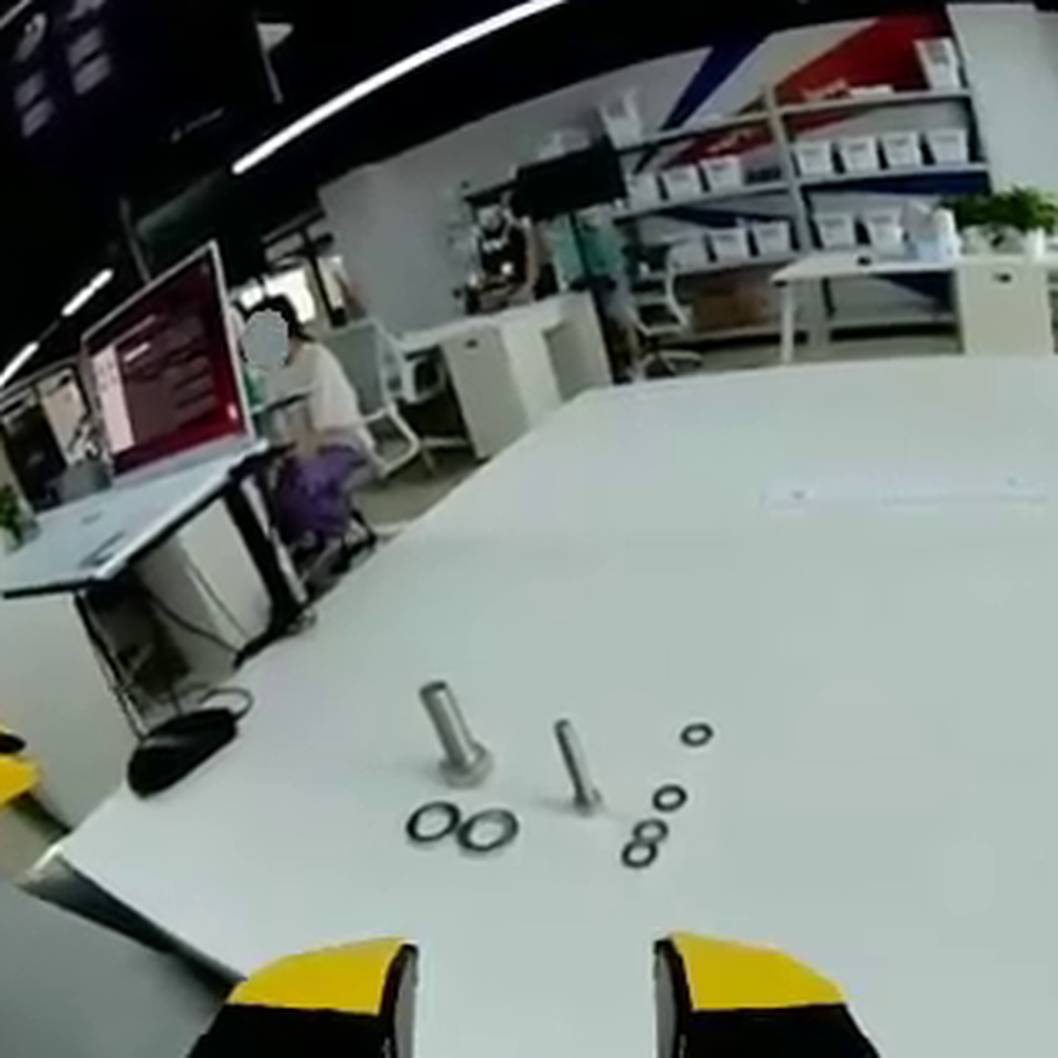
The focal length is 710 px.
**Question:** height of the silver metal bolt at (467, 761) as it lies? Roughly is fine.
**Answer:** about 65mm

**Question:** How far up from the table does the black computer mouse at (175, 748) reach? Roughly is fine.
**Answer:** about 28mm

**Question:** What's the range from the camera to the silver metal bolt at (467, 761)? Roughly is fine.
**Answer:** about 435mm

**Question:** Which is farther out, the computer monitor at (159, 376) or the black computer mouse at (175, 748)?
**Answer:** the computer monitor

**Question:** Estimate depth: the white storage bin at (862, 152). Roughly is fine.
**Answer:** about 3814mm

